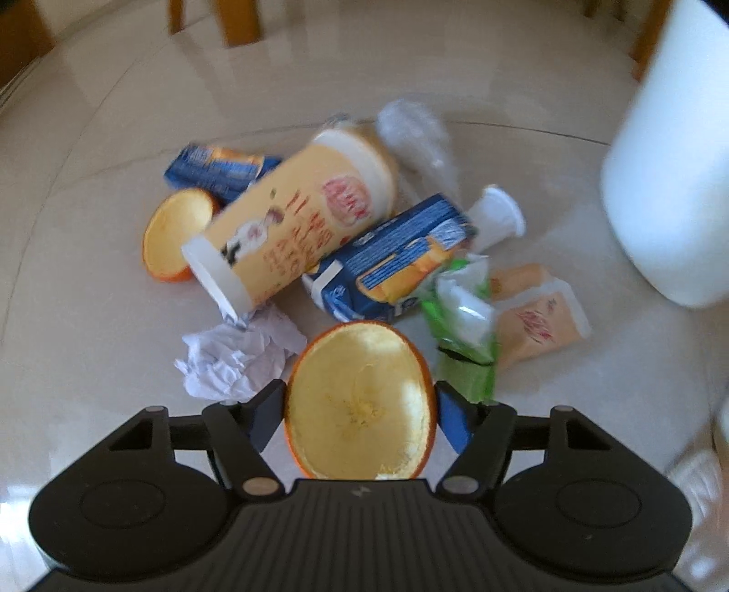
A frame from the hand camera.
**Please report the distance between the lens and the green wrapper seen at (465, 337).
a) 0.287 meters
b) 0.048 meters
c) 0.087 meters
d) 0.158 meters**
d

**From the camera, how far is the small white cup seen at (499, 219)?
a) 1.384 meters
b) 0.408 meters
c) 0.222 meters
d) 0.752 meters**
c

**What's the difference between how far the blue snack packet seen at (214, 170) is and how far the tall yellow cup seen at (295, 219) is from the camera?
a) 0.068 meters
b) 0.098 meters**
a

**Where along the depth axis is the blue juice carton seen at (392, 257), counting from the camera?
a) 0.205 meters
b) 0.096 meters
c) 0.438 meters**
a

